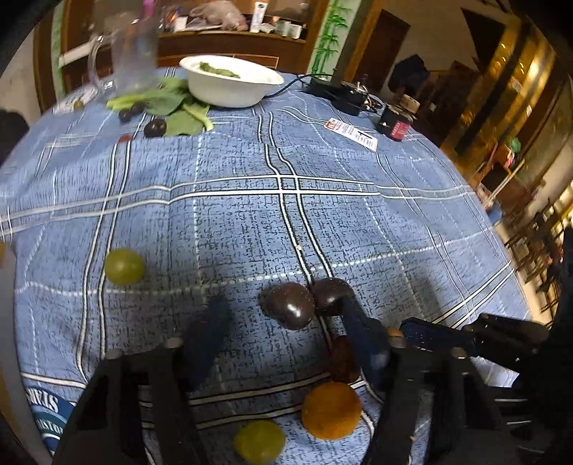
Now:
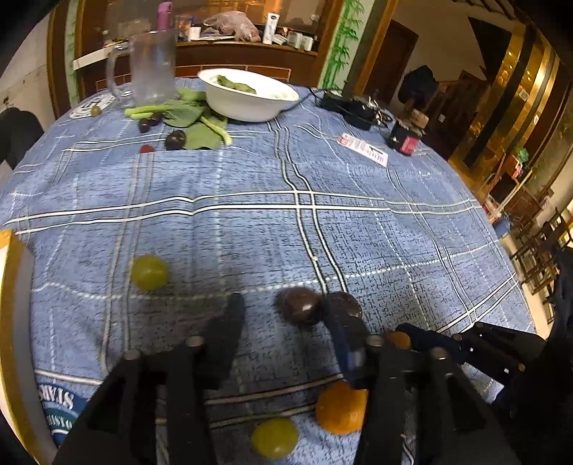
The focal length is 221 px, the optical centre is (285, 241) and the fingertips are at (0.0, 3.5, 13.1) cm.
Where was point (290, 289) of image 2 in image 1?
[272, 281]
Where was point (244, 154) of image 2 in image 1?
[225, 139]
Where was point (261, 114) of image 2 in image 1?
[245, 99]
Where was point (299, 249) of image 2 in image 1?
[283, 236]
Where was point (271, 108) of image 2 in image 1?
[255, 92]
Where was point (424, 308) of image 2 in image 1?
[418, 298]
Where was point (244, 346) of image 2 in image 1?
[224, 342]
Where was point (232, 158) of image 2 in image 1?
[212, 144]
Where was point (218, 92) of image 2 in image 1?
[200, 78]
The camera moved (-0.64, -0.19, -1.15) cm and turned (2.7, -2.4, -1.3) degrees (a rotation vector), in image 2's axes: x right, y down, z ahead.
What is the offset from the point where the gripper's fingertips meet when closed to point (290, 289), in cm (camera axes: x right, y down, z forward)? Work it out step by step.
Match in image 1: (272, 281)
Lens distortion: small
Corrected for the turn = (272, 281) rotated by (-2.7, 2.4, 1.3) degrees = (280, 292)
Parallax in x = 280 − 290 = -10 px
Pixels from centre = 280 − 285 = -5 px
Depth = (focal length × move right − pixels from centre × move ahead) / parallax = (221 × (-0.64) − (-5) × (-1.15)) / (-10) = (-141.44 − 5.75) / (-10) = -147.19 / (-10) = 14.7 cm
Right of the camera = (x − centre x) × depth / focal length = (290 − 285) × 14.7 / 221 = 0.3 cm
Down from the camera = (y − centre y) × depth / focal length = (289 − 241) × 14.7 / 221 = 3.2 cm
Offset = (right, down, depth) − fingertips = (0.3, 3.2, 14.7) − (0.0, 3.5, 13.1) = (0.3, -0.3, 1.6) cm
Between the fingers? no
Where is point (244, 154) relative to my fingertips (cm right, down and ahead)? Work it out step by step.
Match in image 1: (225, 139)
Lens distortion: too large to triangulate
Depth ≈ 22.2 cm
Right of the camera ≈ -4.4 cm
Down from the camera ≈ -9.4 cm
Offset = (right, down, depth) − fingertips = (-4.4, -9.4, 22.2) − (0.0, 3.5, 13.1) = (-4.4, -12.9, 9.1) cm
Between the fingers? no
